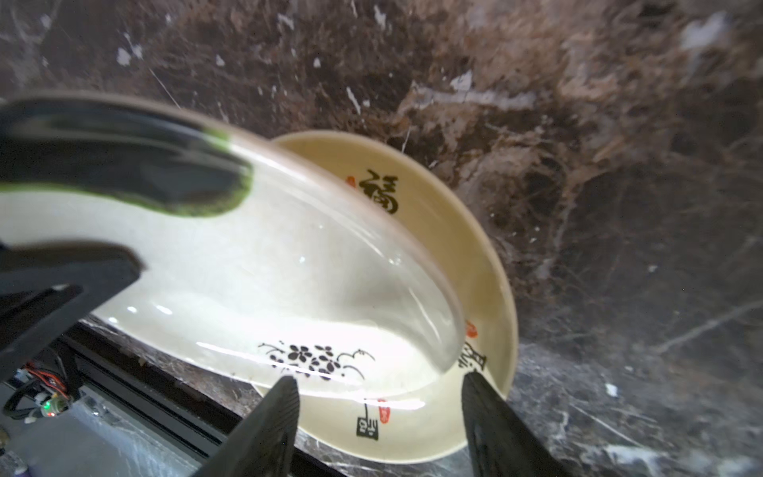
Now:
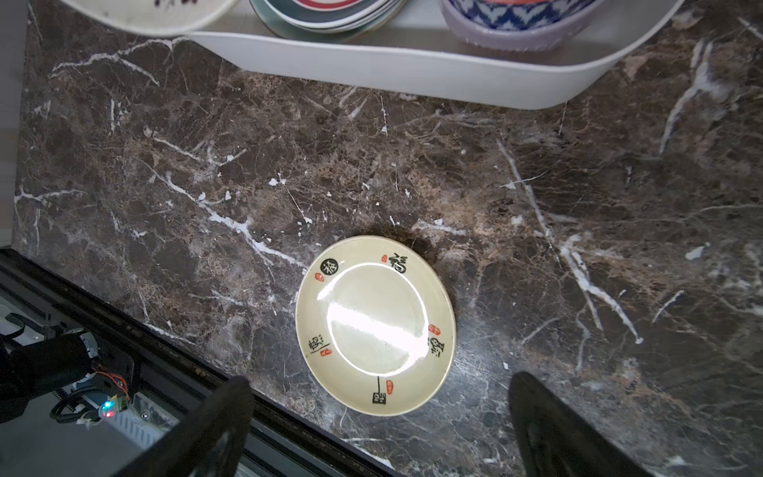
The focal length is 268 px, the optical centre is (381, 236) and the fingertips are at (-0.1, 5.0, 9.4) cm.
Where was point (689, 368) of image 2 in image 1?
out of view
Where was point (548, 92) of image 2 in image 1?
out of view
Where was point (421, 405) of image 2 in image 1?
[435, 458]
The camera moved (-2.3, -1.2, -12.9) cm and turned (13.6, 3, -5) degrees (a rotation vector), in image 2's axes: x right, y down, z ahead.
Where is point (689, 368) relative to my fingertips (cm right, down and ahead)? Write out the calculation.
Same point in image 1: out of view, so can't triangulate
Depth ≈ 18.5 cm
Right of the camera ≈ 21.4 cm
Down from the camera ≈ 8.6 cm
From the fingertips = (right, down, depth) − fingertips = (21.4, 8.6, 18.5) − (-0.1, 5.0, 9.4) = (21.5, 3.6, 9.1) cm
Between the fingers? no
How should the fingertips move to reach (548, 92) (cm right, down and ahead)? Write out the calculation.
Same point in image 1: out of view, so can't triangulate
Depth ≈ 16.3 cm
Right of the camera ≈ 10.2 cm
Down from the camera ≈ -8.2 cm
From the fingertips = (right, down, depth) − fingertips = (10.2, -8.2, 16.3) − (-0.1, 5.0, 9.4) = (10.3, -13.2, 6.9) cm
Between the fingers? no
